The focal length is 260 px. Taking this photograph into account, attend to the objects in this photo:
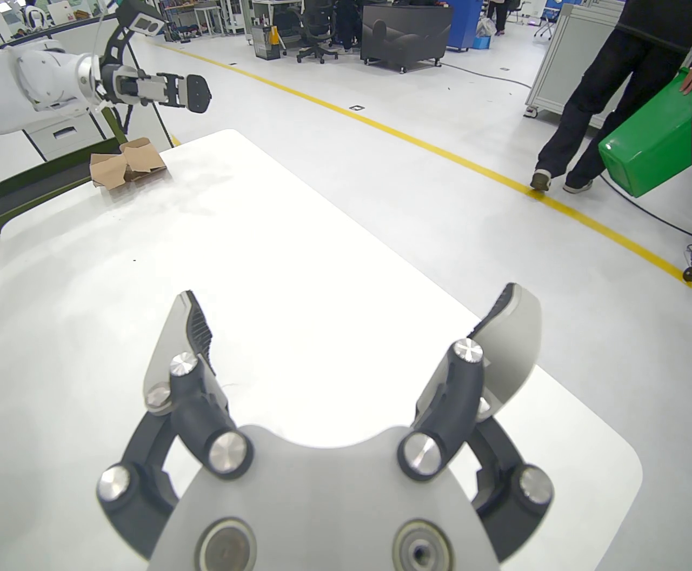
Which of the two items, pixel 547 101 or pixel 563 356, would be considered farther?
pixel 547 101

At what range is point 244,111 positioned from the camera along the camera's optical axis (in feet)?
6.412

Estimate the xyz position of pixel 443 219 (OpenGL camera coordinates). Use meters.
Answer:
(0.555, 0.271, -1.397)

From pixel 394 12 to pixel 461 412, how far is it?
3.169 meters

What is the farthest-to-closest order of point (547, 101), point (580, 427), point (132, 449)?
point (547, 101)
point (580, 427)
point (132, 449)

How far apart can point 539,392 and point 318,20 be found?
3.261 meters

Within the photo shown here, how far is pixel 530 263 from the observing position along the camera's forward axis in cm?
119.3

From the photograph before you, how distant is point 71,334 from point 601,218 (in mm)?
2207

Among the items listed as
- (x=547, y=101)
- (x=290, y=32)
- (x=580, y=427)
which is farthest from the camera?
(x=290, y=32)

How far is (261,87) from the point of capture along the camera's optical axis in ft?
7.349

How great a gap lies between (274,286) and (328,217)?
165 mm

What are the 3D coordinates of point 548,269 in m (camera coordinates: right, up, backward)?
(0.973, 0.000, -1.166)

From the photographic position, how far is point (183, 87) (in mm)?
399

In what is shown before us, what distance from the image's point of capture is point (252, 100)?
6.840 feet

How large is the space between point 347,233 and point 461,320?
0.223m

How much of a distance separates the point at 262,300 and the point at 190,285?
4.74 inches

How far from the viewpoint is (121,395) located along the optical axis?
287mm

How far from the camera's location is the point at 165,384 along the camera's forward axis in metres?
0.075

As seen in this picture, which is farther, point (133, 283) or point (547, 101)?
point (547, 101)

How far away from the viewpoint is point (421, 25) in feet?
7.328

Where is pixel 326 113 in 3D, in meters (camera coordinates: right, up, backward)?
(-0.128, 1.321, -2.167)

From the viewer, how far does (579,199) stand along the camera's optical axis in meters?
1.515

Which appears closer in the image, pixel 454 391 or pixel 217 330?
pixel 454 391
